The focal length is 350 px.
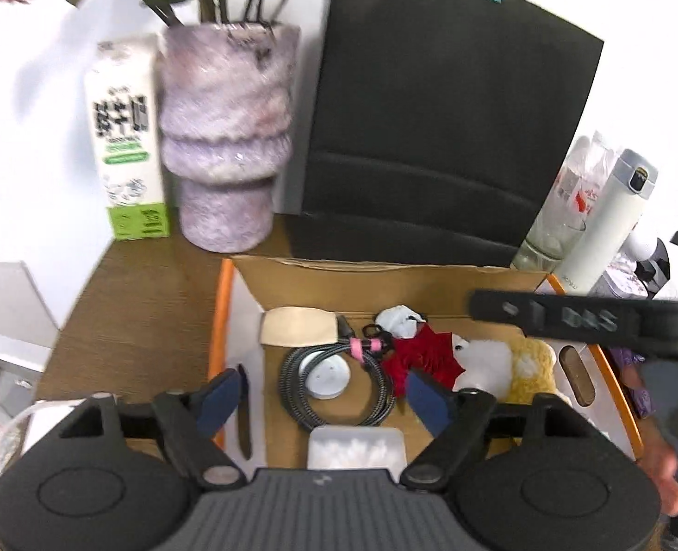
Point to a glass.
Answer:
(550, 239)

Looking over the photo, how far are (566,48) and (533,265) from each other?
11.06 inches

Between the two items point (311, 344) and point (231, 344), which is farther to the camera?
point (311, 344)

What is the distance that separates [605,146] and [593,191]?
7.4cm

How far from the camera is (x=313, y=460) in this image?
185 mm

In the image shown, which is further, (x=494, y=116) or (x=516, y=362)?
(x=494, y=116)

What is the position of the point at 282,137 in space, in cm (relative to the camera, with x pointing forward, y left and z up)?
(30.4, 5.2, 13.0)

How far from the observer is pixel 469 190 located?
0.324 m

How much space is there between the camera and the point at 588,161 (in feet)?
1.238

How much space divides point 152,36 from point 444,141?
300 millimetres

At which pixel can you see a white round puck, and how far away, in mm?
[327, 376], 262 mm

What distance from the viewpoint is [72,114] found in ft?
1.075

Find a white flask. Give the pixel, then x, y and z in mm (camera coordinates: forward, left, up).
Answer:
(610,225), at (331, -340, 66)

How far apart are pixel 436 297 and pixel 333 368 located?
121 millimetres

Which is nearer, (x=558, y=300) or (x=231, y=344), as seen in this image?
(x=558, y=300)

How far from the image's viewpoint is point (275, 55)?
0.236 metres

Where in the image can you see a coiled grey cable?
(376, 396)

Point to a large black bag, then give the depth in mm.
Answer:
(443, 118), 278 mm

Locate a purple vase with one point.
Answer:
(226, 132)

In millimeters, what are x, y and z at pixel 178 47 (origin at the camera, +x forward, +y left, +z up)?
(212, 126, 186)

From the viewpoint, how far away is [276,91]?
0.263m

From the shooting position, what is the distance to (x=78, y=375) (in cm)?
22.5

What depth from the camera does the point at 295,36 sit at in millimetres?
242
